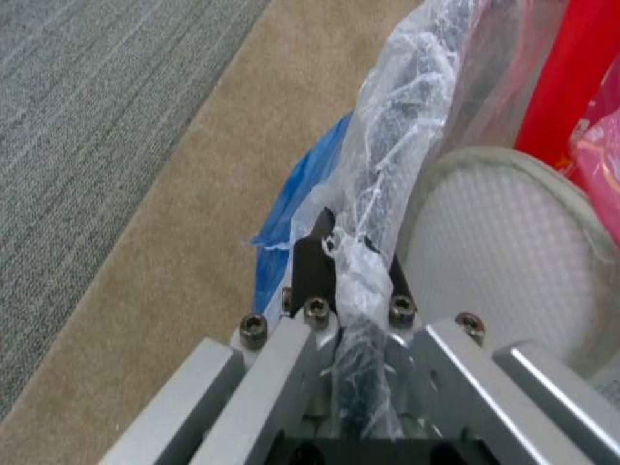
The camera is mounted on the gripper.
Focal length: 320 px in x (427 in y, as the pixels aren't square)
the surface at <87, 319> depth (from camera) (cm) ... 37.2
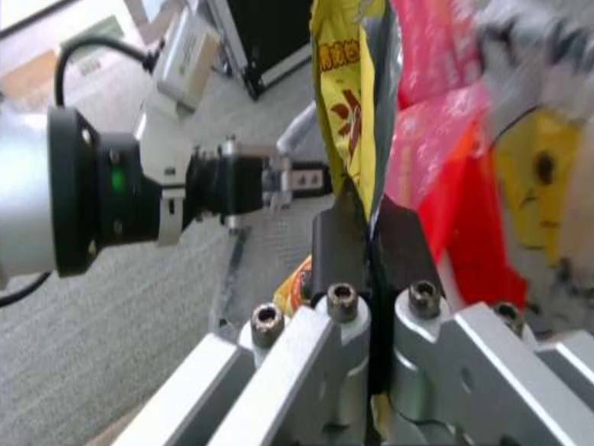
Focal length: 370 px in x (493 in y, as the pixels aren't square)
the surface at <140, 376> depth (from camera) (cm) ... 75.6
